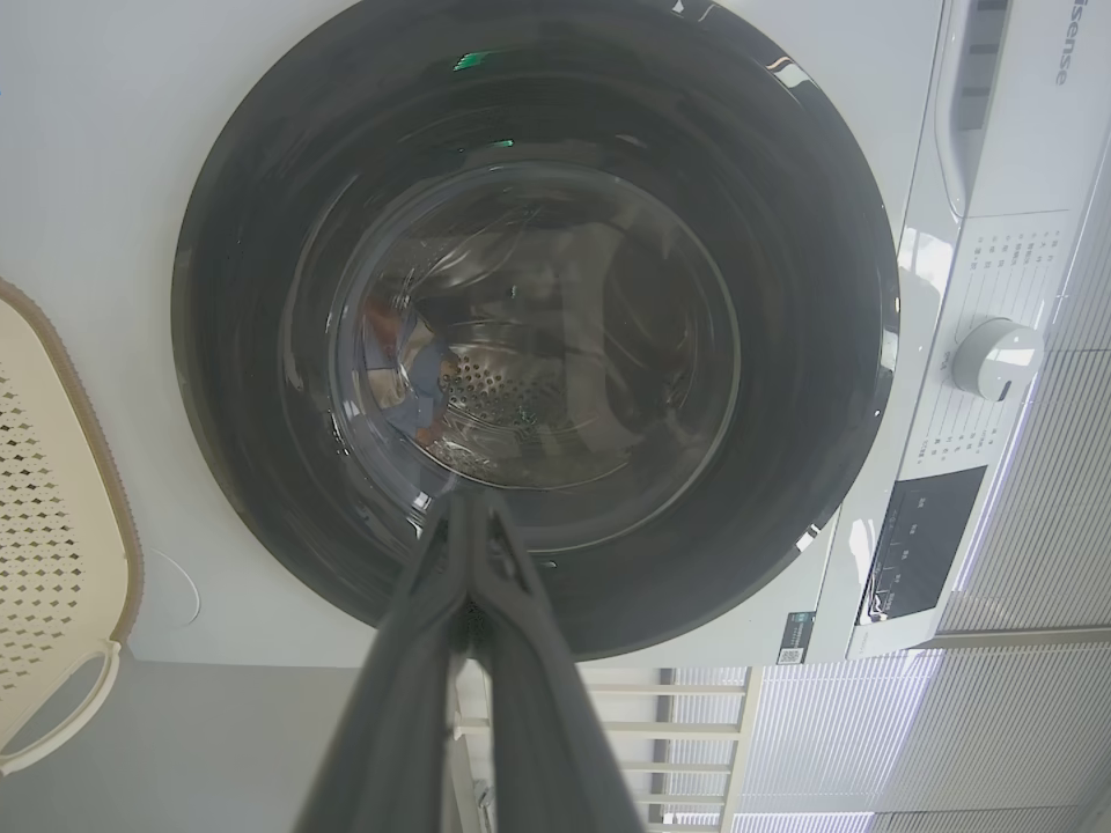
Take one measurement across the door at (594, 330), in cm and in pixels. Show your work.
True span ≈ 44.6 cm
Edges: (173, 330), (880, 330)
Span in pixels = 880 - 173 = 707 px
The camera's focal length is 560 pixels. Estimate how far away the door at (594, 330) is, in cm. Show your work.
Depth = focal length × true span / span in pixels = 560 × 44.6 / 707 = 35.3 cm
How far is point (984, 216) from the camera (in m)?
0.332
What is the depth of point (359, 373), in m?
0.432
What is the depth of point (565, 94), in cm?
31.6
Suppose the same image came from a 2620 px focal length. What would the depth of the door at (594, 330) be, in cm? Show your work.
Depth = focal length × true span / span in pixels = 2620 × 44.6 / 707 = 165.3 cm
